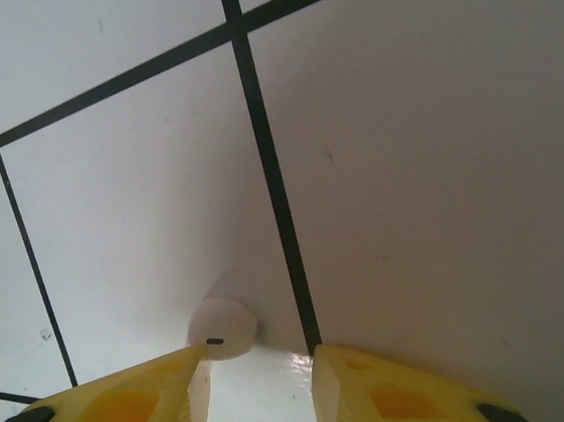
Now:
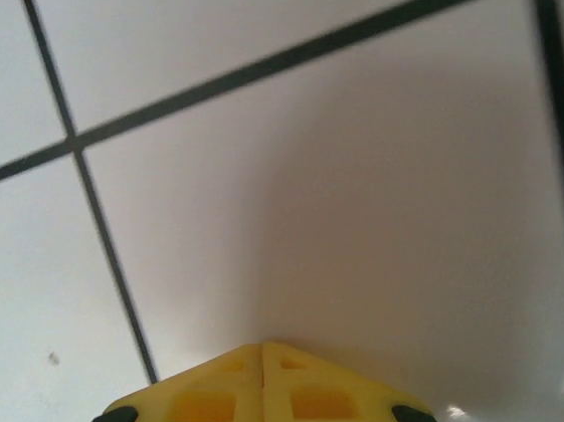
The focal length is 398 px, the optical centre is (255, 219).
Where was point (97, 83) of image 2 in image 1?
out of view
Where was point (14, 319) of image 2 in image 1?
out of view
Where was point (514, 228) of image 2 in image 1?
out of view
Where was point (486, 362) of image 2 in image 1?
out of view
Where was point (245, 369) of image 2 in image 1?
on the gripper
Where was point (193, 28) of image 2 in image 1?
out of view
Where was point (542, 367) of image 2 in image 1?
out of view
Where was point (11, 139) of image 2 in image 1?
out of view
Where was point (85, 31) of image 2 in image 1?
out of view
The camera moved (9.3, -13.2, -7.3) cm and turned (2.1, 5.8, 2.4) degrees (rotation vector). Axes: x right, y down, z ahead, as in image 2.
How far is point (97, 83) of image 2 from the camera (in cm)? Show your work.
In image 1: out of view, so can't triangulate
Depth ≈ 9.4 cm
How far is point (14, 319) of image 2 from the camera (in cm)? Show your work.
In image 1: out of view, so can't triangulate
Depth ≈ 12.7 cm
